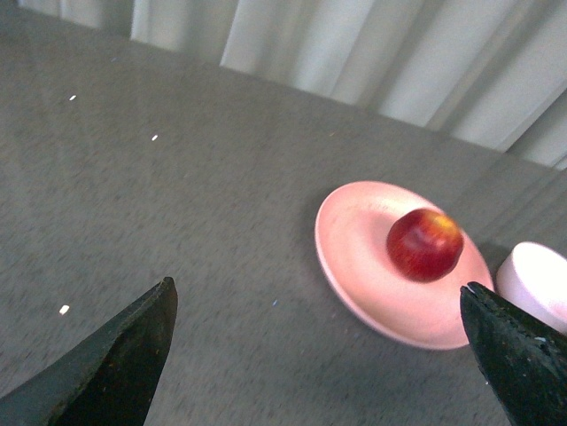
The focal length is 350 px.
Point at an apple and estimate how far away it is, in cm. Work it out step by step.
Location: (423, 241)
Opposite edges: (405, 214), (446, 275)
Apparent size = √((446 − 405)² + (275 − 214)²) = 73 px
True size ≈ 7.7 cm
Distance = focal length × true size ÷ apparent size = 350 × 7.7 ÷ 73 = 36.9 cm
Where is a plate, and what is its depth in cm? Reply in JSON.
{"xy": [418, 314], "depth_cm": 37.9}
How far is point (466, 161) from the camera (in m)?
0.648
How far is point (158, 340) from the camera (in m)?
0.088
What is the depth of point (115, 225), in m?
0.345
